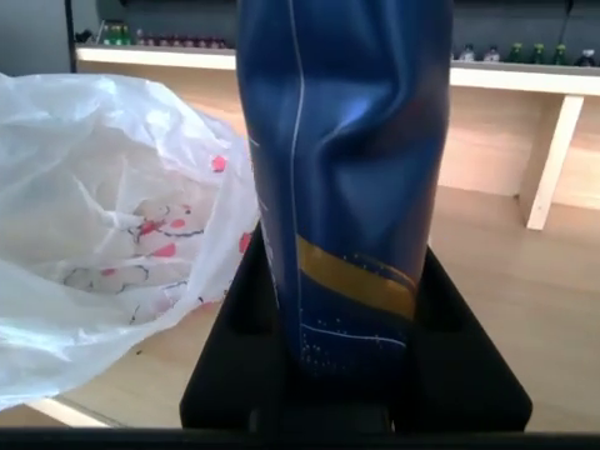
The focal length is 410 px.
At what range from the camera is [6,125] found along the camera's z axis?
14.04 inches

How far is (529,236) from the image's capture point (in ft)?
1.541

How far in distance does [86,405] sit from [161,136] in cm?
27.8

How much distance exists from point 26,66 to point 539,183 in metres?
0.793

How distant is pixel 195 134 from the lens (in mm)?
444

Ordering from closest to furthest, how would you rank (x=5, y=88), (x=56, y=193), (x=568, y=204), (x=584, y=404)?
1. (x=584, y=404)
2. (x=5, y=88)
3. (x=56, y=193)
4. (x=568, y=204)

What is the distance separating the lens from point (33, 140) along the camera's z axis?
384mm

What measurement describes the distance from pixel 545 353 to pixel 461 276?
106mm

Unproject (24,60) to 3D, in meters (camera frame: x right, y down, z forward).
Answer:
(-0.461, -0.275, 0.680)

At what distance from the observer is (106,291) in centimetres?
36.6

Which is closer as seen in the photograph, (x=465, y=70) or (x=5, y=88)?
(x=5, y=88)

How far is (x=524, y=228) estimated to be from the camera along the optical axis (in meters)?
0.489

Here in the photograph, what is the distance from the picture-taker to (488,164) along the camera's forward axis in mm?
591

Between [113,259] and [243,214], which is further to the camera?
[113,259]

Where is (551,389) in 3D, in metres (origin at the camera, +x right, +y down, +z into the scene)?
(0.173, 0.113, 0.278)

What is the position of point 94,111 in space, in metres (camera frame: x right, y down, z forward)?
(-0.206, -0.114, 0.408)

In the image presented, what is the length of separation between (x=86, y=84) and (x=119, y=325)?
24.2cm

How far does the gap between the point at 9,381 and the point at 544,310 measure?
39.4 centimetres

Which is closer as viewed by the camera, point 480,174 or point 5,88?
point 5,88

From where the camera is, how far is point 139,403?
0.269m

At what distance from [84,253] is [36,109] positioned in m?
0.145

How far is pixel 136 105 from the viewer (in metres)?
0.427

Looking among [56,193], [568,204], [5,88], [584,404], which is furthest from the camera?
[568,204]
